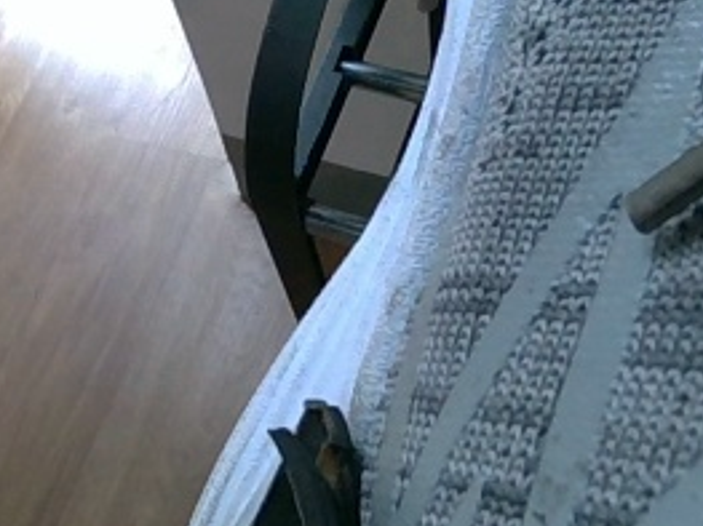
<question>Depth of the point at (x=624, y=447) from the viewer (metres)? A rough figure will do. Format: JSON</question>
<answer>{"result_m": 0.07}</answer>
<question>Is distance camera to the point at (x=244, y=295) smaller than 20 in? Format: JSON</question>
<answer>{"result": false}</answer>
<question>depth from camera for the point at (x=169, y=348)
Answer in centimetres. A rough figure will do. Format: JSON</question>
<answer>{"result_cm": 90}</answer>
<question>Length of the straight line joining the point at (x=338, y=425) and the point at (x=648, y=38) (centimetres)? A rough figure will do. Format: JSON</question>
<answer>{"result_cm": 4}</answer>
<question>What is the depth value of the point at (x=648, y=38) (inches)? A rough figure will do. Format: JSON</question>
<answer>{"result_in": 3}</answer>
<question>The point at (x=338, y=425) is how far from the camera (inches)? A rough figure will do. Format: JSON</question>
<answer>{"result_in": 4}</answer>
